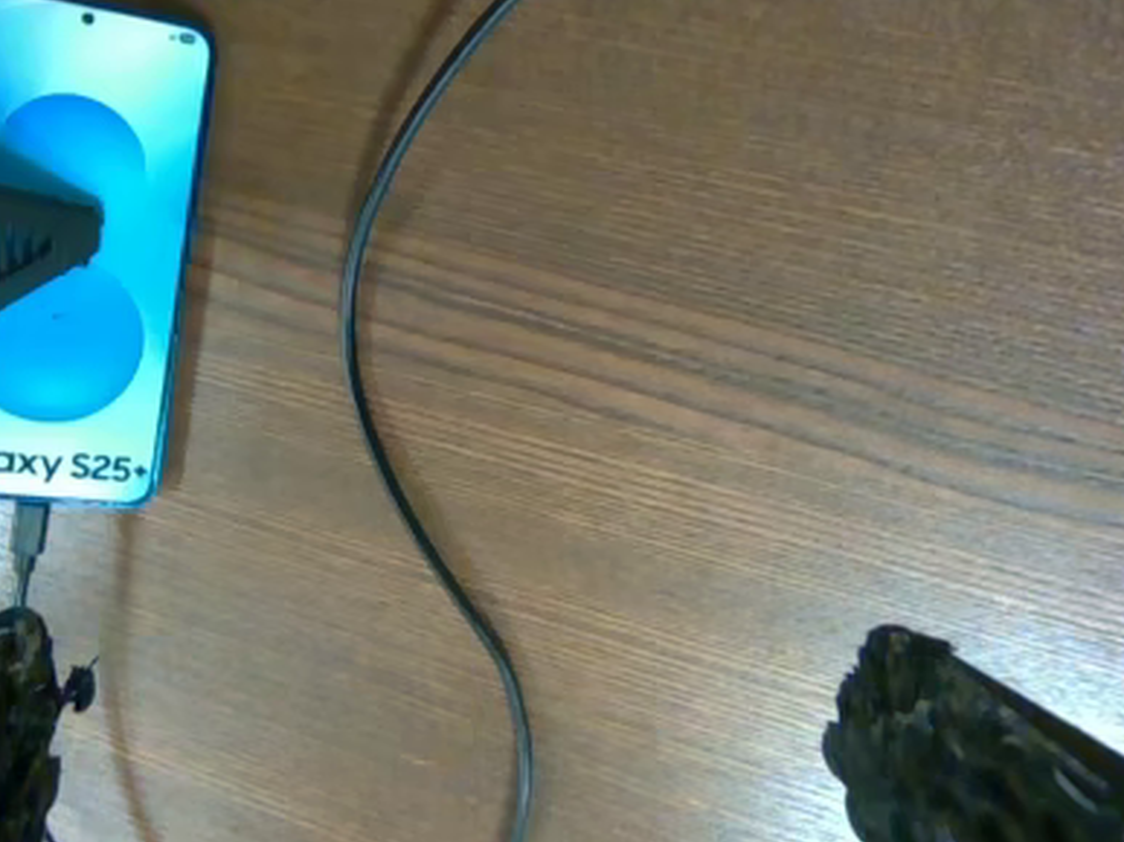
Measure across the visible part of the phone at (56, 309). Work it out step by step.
Actual size ≈ 15.7 cm
Edge pixels: (40, 499), (84, 1)
Size in pixels = √((84 − 40)² + (499 − 1)²) = 500 px
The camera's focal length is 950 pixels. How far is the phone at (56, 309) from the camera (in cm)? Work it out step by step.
Depth = focal length × actual size / size in pixels = 950 × 15.7 / 500 = 29.8 cm
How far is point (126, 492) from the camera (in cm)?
31.0
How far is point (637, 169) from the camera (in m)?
0.269
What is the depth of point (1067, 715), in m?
0.258
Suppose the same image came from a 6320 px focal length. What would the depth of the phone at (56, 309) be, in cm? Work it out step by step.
Depth = focal length × actual size / size in pixels = 6320 × 15.7 / 500 = 198.4 cm
